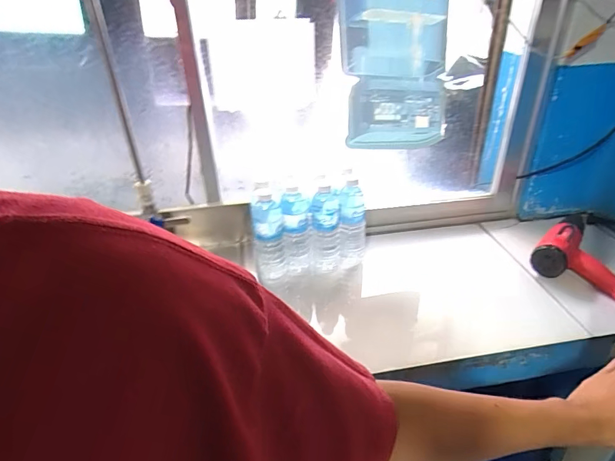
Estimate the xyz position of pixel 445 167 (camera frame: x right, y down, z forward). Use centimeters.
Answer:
(32.4, -14.7, 95.4)

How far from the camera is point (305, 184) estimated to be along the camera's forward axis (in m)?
0.85

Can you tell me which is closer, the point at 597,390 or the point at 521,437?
the point at 521,437

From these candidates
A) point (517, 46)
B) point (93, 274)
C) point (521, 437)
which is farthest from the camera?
point (517, 46)

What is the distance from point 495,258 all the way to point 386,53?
1.781 ft

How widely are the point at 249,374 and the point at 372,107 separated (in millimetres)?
764

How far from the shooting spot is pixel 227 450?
0.18 m

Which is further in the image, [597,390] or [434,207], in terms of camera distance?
[434,207]

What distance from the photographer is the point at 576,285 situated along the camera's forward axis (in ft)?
2.65

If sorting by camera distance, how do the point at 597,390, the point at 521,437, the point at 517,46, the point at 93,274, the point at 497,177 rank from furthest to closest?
1. the point at 497,177
2. the point at 517,46
3. the point at 597,390
4. the point at 521,437
5. the point at 93,274

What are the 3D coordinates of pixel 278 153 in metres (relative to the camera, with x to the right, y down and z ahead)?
(-0.059, -0.163, 0.869)

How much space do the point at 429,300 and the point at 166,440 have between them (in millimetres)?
1026

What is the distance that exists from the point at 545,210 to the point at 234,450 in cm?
105.9

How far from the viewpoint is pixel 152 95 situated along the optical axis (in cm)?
82.2

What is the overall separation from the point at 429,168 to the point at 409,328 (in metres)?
0.47

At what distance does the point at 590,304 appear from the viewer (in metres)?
0.77

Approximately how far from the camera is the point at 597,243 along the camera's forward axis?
3.202 ft

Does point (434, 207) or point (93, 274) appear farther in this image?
point (434, 207)

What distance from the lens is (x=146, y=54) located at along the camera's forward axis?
778 mm

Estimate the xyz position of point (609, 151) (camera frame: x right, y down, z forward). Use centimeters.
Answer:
(67.4, -17.7, 89.2)

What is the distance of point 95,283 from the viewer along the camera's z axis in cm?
15.6

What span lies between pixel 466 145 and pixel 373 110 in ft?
0.80

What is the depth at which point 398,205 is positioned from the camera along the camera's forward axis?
999 mm
